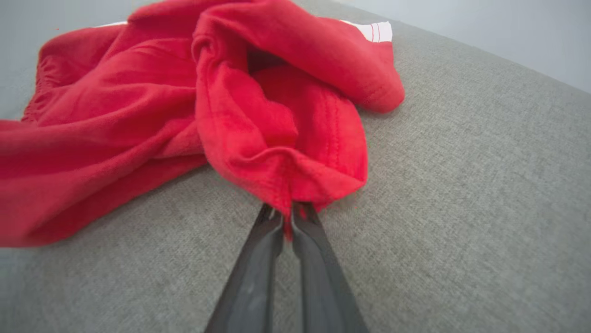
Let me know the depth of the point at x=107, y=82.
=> About 9.4 centimetres from the camera.
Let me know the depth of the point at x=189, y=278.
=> About 8.8 centimetres from the camera.
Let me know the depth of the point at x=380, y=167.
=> About 10.9 centimetres from the camera.
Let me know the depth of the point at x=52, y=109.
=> About 9.1 centimetres from the camera.
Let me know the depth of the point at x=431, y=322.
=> About 7.5 centimetres from the camera.
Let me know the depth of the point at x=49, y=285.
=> About 9.0 centimetres from the camera.
